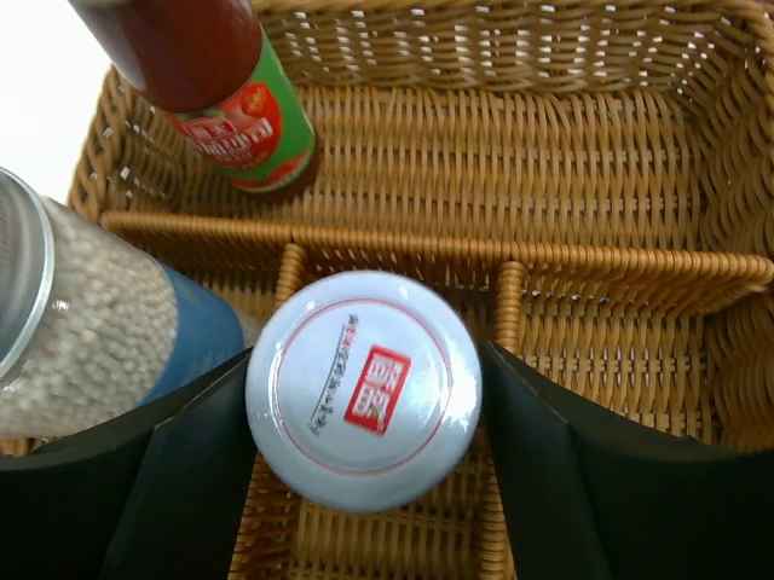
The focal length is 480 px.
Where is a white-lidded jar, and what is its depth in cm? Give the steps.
Location: (363, 389)
Edges: (363, 272), (363, 511)
Size in pixels = 511 − 272 = 239 px
Real size ≈ 5.7 cm
Depth = focal length × real size / size in pixels = 480 × 5.7 / 239 = 11.4 cm
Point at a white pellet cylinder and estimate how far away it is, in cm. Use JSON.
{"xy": [85, 326], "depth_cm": 10.6}
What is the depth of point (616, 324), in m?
0.21
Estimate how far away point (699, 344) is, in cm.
20.1
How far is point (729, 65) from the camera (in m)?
0.20
